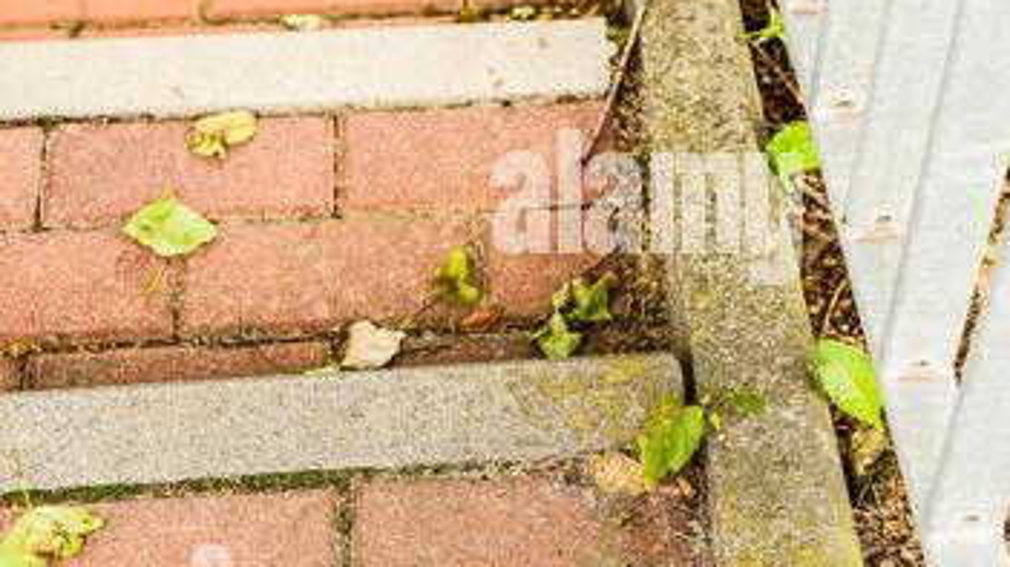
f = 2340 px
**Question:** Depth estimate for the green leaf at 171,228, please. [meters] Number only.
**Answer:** 1.53

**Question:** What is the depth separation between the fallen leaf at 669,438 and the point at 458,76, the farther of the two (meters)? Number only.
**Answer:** 0.27

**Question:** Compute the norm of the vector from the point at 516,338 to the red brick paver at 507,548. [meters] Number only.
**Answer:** 0.17

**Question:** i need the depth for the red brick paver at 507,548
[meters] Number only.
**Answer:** 1.36

